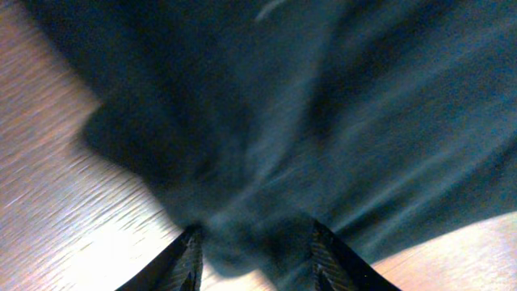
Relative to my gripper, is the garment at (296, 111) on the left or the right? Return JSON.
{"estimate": "right"}
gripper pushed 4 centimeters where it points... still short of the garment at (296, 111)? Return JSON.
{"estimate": false}
